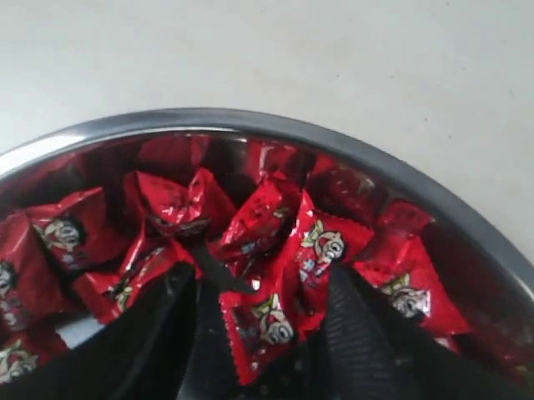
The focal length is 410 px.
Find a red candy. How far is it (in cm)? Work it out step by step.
Pixel: (75, 228)
Edge pixels: (63, 199), (97, 264)
Size in the image = sqrt((97 - 63)^2 + (264 - 199)^2) = 73 px
Actual size: about 2.5 cm
Depth = focal length * actual size / size in the image = 410 * 2.5 / 73 = 14.0 cm
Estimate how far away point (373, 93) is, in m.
0.177
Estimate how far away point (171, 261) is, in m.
0.135
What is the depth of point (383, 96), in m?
0.177
